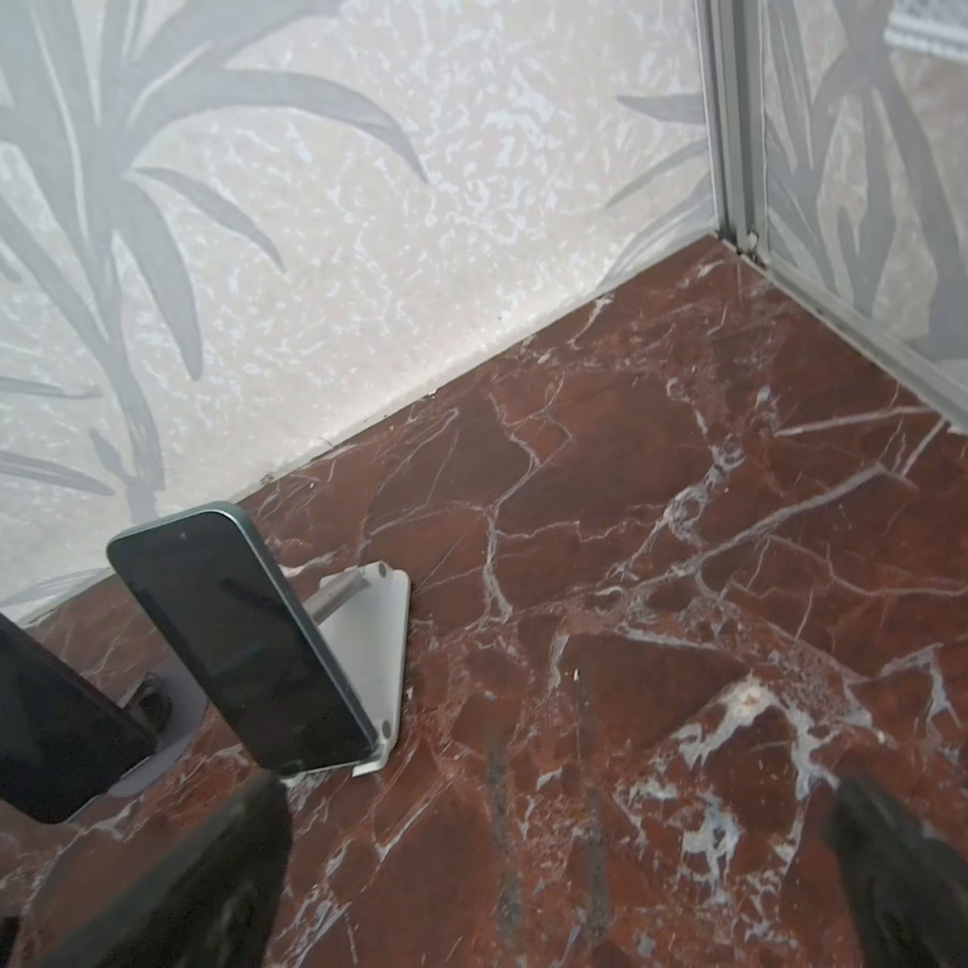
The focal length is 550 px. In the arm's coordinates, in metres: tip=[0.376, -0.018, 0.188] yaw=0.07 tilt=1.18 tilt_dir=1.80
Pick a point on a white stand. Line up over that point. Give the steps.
White stand: pixel (376, 654)
Going straight down, the gripper lands at: (702, 893)
Gap right in the image ~ -0.172 m
Gap up in the image ~ 0.117 m
Image right, in the arm's axes = (cos(yaw), sin(yaw)) = (cos(0.07), sin(0.07)) = (0.998, 0.070)
Image up, in the arm's axes = (-sin(yaw), cos(yaw)) = (-0.070, 0.998)
Move = gap right * image right + gap up * image up = -0.172 * (0.998, 0.070) + 0.117 * (-0.070, 0.998) = (-0.180, 0.105) m
Goal = tip + move = (0.376, -0.018) + (-0.180, 0.105) = (0.196, 0.087) m
Length of the move = sqrt((-0.180)**2 + 0.105**2) = 0.208 m
Lined up to begin with (within 0.02 m)? 0.208 >= 0.02, so no
